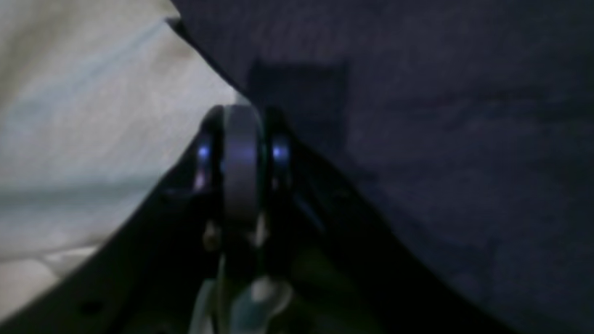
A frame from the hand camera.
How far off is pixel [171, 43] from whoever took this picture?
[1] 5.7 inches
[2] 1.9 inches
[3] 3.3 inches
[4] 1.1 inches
1
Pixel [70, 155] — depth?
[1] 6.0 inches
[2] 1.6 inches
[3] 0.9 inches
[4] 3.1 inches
1
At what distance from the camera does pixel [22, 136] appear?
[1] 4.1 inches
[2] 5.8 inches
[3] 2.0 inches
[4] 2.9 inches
2
